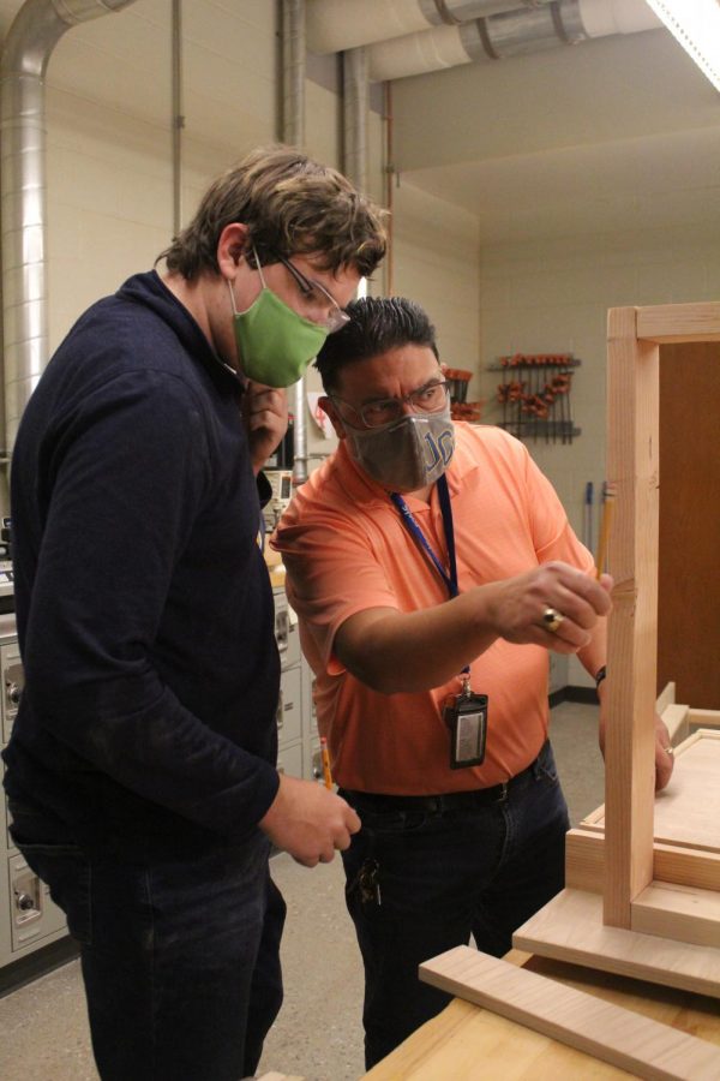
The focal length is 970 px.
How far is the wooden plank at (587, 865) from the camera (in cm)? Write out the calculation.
Endpoints: (583, 830), (582, 891)
Real span ≈ 7.4 cm
Apparent span = √((583 - 582)² + (891 - 830)²) = 61 px
Depth = focal length × real span / apparent span = 970 × 7.4 / 61 = 117.7 cm
